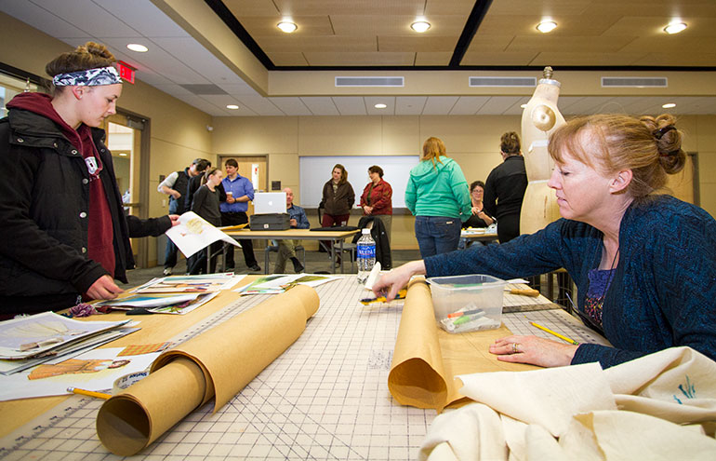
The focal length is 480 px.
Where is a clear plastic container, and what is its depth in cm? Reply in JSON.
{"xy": [468, 302], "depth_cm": 110.9}
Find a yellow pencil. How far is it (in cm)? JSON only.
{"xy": [555, 333], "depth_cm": 103.8}
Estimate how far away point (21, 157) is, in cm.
128.3
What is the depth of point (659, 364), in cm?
70.4
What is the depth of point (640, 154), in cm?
97.7
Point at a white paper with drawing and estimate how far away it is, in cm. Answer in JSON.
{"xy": [195, 234], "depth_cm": 171.0}
